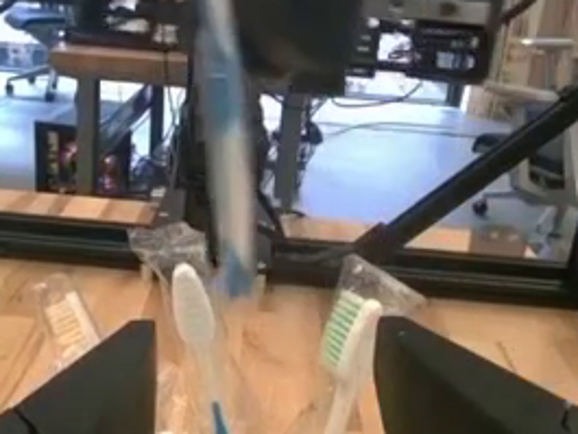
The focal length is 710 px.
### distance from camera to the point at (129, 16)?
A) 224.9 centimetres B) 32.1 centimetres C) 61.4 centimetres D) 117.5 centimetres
B

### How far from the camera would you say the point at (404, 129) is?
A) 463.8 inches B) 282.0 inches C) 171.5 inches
C

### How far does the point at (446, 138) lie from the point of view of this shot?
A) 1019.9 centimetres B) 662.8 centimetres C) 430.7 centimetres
C

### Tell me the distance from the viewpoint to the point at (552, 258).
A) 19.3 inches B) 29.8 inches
B

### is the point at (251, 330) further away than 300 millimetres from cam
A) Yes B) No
A

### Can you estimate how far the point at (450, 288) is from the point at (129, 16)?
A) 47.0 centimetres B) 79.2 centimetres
A

